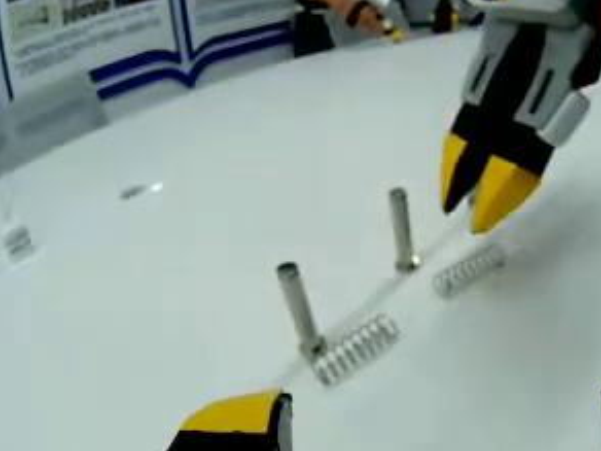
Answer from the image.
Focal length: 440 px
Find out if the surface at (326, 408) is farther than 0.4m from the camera No.
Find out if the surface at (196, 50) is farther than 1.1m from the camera Yes.
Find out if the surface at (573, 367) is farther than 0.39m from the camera No.
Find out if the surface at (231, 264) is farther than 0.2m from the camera Yes.
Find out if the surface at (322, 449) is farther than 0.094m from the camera Yes.
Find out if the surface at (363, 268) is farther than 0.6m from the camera No.
